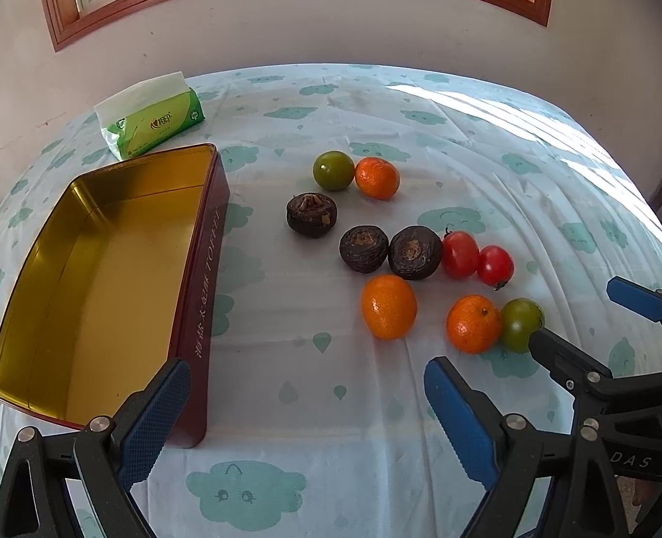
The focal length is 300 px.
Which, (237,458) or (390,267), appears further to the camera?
(390,267)

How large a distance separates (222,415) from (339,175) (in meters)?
0.206

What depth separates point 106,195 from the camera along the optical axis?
0.811 feet

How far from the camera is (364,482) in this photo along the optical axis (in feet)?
0.440

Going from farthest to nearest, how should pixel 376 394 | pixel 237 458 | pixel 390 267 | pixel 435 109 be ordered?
pixel 435 109 → pixel 390 267 → pixel 376 394 → pixel 237 458

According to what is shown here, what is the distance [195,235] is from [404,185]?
19.8 centimetres

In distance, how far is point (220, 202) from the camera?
9.08 inches

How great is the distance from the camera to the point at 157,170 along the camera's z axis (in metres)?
0.243

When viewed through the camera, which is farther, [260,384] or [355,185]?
[355,185]

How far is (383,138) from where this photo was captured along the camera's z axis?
0.330m

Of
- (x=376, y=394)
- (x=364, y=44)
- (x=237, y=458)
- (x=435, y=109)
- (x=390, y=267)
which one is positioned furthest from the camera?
(x=364, y=44)

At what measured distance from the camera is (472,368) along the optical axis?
17.5 centimetres

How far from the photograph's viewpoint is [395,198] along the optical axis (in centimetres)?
26.5

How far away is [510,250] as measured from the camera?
23.4 centimetres

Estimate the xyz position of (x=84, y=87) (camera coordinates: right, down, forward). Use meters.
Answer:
(-0.783, -0.608, 0.587)

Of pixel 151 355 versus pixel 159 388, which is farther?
pixel 151 355

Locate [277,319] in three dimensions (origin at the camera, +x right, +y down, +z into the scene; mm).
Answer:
(-35, 33, 193)

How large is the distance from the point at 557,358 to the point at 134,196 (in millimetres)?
368

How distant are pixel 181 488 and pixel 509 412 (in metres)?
0.210

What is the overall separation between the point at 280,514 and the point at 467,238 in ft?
0.708

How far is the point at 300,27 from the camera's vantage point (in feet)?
1.974

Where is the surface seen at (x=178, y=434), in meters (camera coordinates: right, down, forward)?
(-0.075, 0.083, 0.119)

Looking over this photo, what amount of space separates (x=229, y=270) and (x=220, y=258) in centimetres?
1.5
